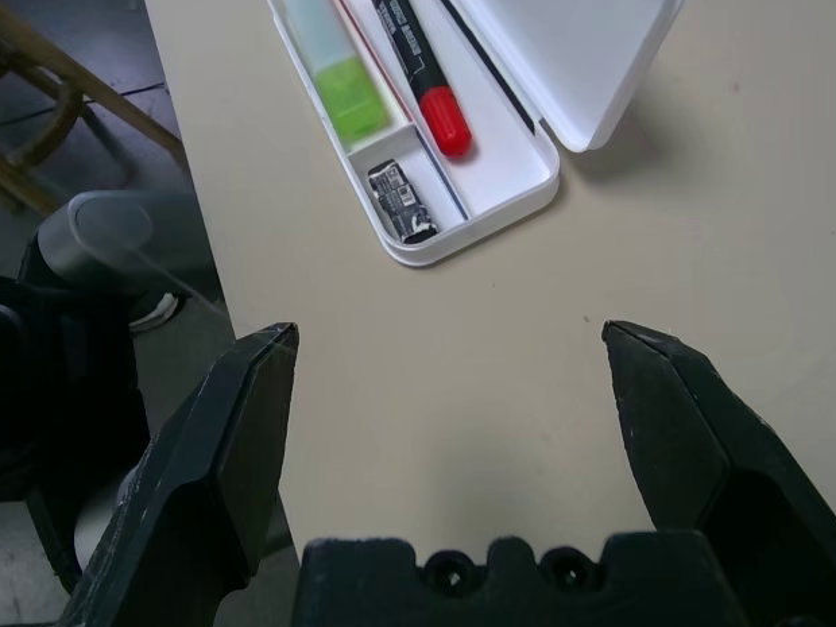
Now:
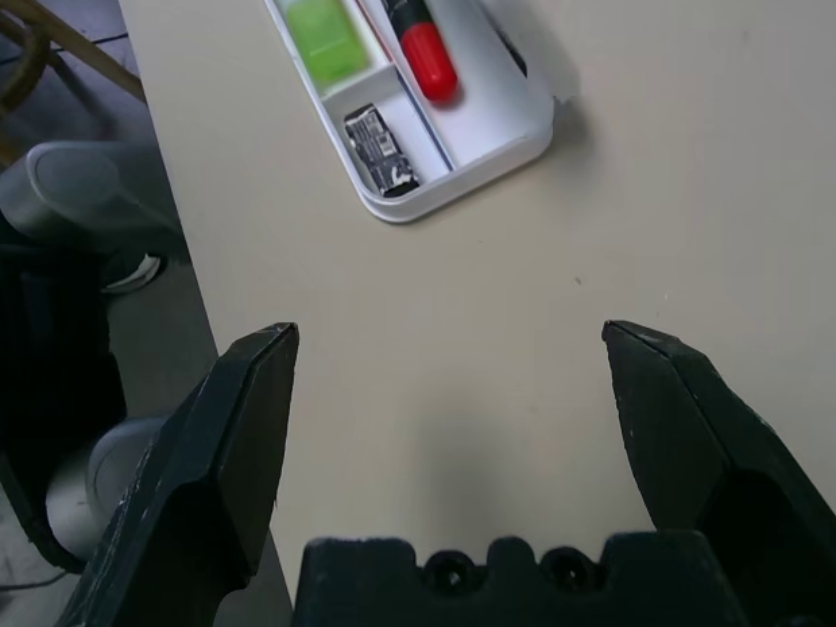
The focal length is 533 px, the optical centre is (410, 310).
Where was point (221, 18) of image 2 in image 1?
[255, 82]
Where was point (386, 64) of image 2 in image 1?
[406, 123]
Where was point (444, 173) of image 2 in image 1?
[460, 221]
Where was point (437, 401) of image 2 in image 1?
[456, 434]
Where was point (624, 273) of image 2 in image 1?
[630, 313]
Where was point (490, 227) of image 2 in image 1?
[503, 271]
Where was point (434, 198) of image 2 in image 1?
[451, 244]
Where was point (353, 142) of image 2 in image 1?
[377, 193]
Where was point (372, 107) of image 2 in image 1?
[394, 162]
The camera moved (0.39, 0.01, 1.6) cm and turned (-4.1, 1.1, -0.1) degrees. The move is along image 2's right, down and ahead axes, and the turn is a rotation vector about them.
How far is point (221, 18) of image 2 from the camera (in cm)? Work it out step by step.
Match in image 1: (255, 82)
Lens distortion: small
Corrected for the turn = (255, 82) rotated by (4.1, -1.1, 0.1) degrees = (239, 34)
Parallax in x = 239 − 221 = 18 px
Pixels from centre = 239 − 410 = -171 px
Depth = (focal length × move right − pixels from centre × move ahead) ÷ parallax = (533 × 0.39 − (-171) × 1.6) ÷ 18 = (207.87 − (-273.6)) ÷ 18 = 481.47 ÷ 18 = 26.7 cm
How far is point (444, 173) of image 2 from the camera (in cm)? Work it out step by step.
Match in image 1: (460, 221)
Lens distortion: small
Corrected for the turn = (460, 221) rotated by (4.1, -1.1, 0.1) degrees = (451, 182)
Parallax in y = 182 − 173 = 9 px, too small to triangulate
Estimated depth ≈ 22.0 cm
